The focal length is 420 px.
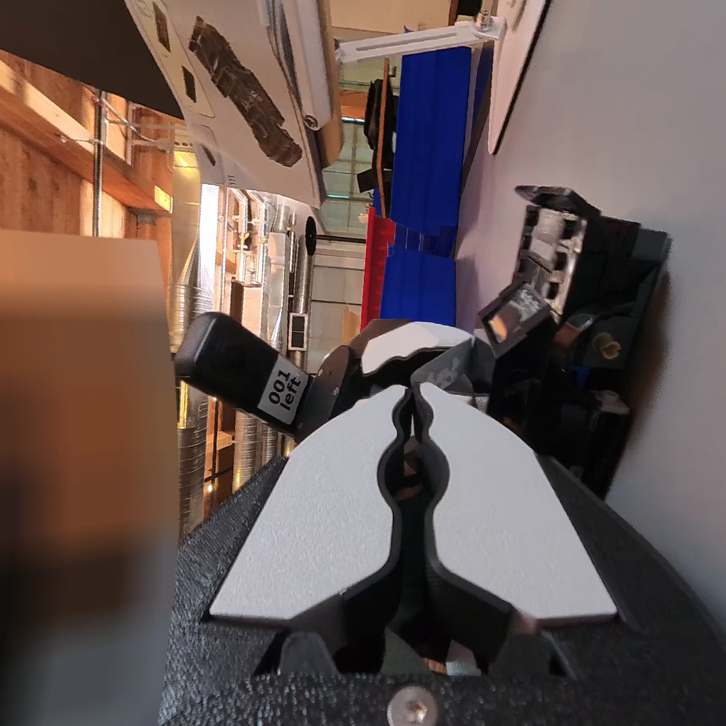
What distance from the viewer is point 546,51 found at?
10.16 inches

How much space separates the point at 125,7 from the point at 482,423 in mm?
456

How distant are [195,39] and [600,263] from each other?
0.378 m

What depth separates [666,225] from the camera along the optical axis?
11.0cm

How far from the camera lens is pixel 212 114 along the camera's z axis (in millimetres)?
430

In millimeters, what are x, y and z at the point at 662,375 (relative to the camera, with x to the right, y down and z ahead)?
(78, 4, 101)

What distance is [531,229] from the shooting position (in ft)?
0.437

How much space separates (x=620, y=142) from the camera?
14.5 cm

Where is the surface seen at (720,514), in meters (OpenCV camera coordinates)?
(0.074, 0.031, 0.075)

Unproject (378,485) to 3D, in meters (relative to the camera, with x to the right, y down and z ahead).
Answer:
(0.004, 0.026, 0.086)

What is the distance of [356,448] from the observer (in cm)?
9.8

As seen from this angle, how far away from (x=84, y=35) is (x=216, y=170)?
0.135 meters

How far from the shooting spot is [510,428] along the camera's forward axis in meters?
0.136

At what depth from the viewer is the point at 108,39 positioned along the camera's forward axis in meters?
0.435

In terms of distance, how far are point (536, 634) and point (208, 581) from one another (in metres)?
0.052

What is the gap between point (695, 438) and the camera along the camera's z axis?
8.6 centimetres
